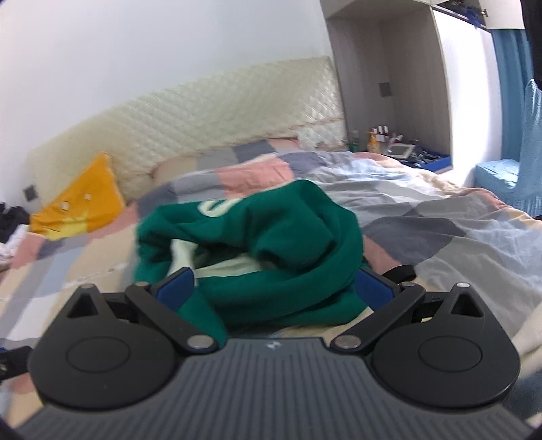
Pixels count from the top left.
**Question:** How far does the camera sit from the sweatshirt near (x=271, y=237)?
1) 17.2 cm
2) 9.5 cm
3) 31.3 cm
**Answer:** 3

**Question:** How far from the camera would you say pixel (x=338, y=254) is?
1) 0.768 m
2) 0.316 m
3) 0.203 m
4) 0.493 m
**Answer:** 2

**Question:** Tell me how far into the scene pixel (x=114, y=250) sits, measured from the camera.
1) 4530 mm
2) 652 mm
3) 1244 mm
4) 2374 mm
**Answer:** 2

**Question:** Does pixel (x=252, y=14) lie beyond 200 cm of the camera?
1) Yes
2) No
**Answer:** 2

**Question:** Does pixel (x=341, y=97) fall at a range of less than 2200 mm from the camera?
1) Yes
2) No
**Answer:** 1

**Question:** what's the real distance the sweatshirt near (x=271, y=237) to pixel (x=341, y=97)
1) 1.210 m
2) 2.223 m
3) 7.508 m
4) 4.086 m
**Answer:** 1

